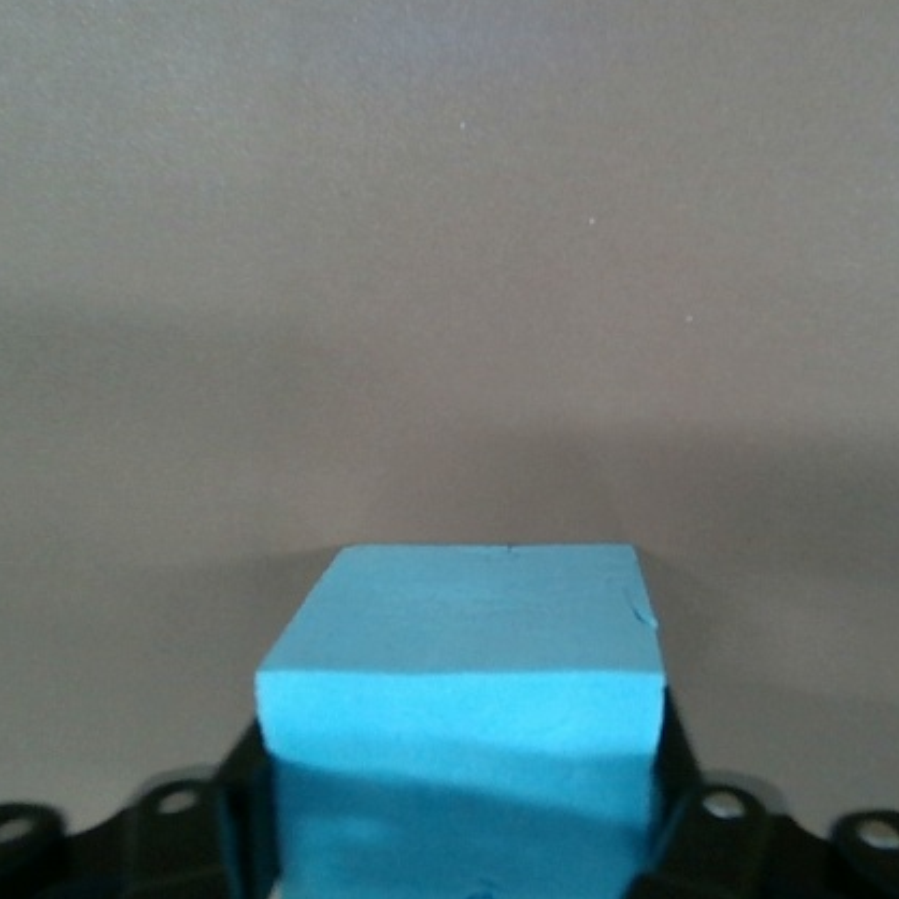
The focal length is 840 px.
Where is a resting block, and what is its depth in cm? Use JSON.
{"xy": [459, 697], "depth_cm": 12.3}
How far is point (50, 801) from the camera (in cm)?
18.9
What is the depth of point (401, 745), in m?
0.124
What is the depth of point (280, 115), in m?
0.161
